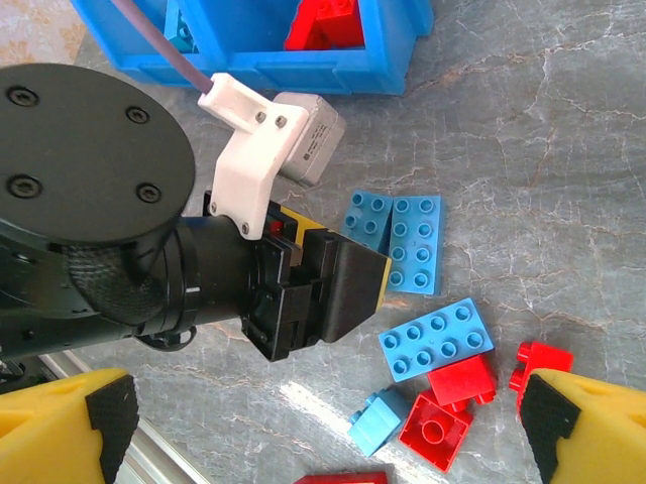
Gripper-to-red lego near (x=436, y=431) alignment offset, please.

right 64 millimeters, then down 131 millimeters

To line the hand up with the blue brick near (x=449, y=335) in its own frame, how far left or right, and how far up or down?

right 73 millimeters, then down 83 millimeters

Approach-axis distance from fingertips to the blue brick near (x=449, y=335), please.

118 millimeters

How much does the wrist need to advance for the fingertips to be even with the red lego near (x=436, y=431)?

90 millimeters

